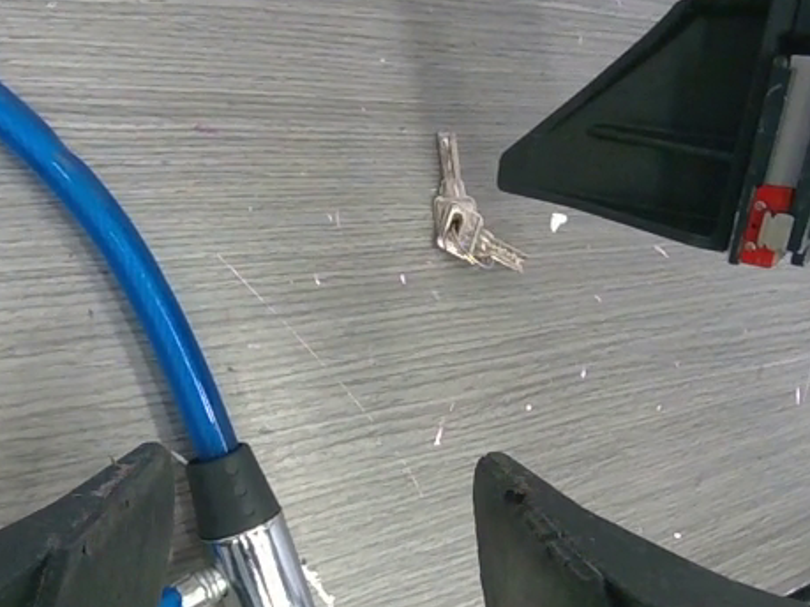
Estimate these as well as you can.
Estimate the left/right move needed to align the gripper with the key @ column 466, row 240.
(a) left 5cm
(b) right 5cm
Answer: (b) right 5cm
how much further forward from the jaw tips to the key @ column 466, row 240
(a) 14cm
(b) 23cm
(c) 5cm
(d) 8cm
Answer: (a) 14cm
